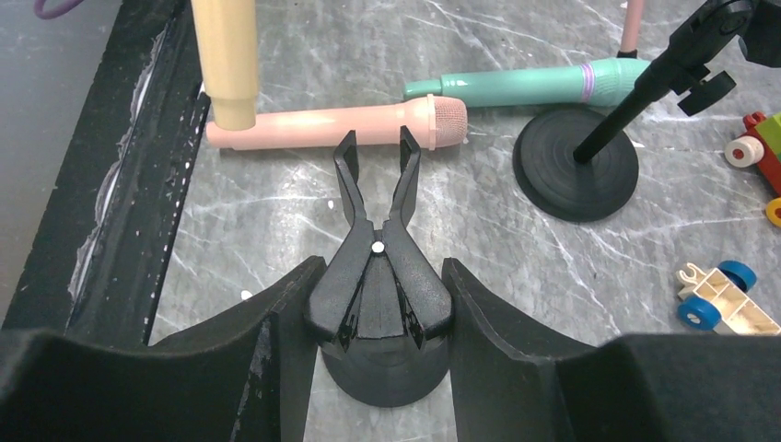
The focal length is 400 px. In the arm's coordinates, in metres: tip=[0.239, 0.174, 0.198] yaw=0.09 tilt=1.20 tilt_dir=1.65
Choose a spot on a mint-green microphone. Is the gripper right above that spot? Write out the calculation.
Mint-green microphone: at (595, 83)
Where the gripper would land: (382, 269)
Offset right in the picture ≈ 0.192 m
Offset up in the picture ≈ 0.209 m
Picture right, in the arm's axes = (cos(yaw), sin(yaw)) = (cos(0.09), sin(0.09)) = (0.996, 0.090)
Picture up, in the arm's axes = (-sin(yaw), cos(yaw)) = (-0.090, 0.996)
Move = offset right × picture right + offset up × picture up = 0.192 × (0.996, 0.090) + 0.209 × (-0.090, 0.996) = (0.172, 0.225) m
Target = tip + move = (0.239, 0.174) + (0.172, 0.225) = (0.411, 0.399) m
Distance to move = √(0.172² + 0.225²) = 0.283 m
Lined up (within 0.02 m)? 0.283 ≥ 0.02, so no
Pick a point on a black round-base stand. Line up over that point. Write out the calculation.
Black round-base stand: at (578, 192)
Where the gripper would land: (382, 269)
Offset right in the picture ≈ 0.169 m
Offset up in the picture ≈ 0.107 m
Picture right, in the arm's axes = (cos(yaw), sin(yaw)) = (cos(0.09), sin(0.09)) = (0.996, 0.090)
Picture up, in the arm's axes = (-sin(yaw), cos(yaw)) = (-0.090, 0.996)
Move = offset right × picture right + offset up × picture up = 0.169 × (0.996, 0.090) + 0.107 × (-0.090, 0.996) = (0.159, 0.122) m
Target = tip + move = (0.239, 0.174) + (0.159, 0.122) = (0.398, 0.296) m
Distance to move = √(0.159² + 0.122²) = 0.200 m
Lined up before the move (within 0.02 m)? 0.200 ≥ 0.02, so no
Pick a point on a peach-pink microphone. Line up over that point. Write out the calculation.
Peach-pink microphone: at (432, 115)
Where the gripper would land: (382, 269)
Offset right in the picture ≈ 0.038 m
Offset up in the picture ≈ 0.165 m
Picture right, in the arm's axes = (cos(yaw), sin(yaw)) = (cos(0.09), sin(0.09)) = (0.996, 0.090)
Picture up, in the arm's axes = (-sin(yaw), cos(yaw)) = (-0.090, 0.996)
Move = offset right × picture right + offset up × picture up = 0.038 × (0.996, 0.090) + 0.165 × (-0.090, 0.996) = (0.023, 0.168) m
Target = tip + move = (0.239, 0.174) + (0.023, 0.168) = (0.262, 0.342) m
Distance to move = √(0.023² + 0.168²) = 0.170 m
Lined up before the move (within 0.02 m)? 0.170 ≥ 0.02, so no
